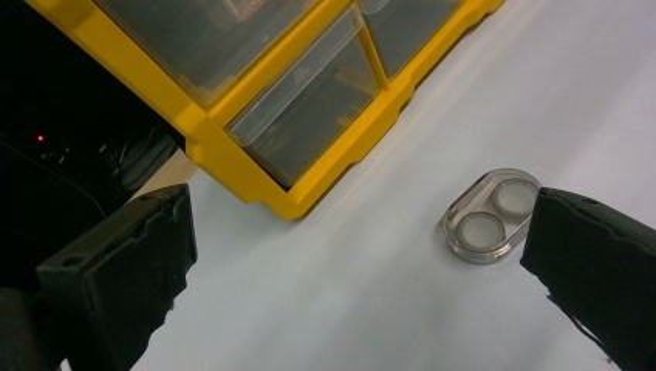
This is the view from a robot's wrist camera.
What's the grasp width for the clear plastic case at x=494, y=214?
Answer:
0.041 m
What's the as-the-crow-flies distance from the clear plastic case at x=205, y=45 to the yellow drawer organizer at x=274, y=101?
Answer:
0.051 m
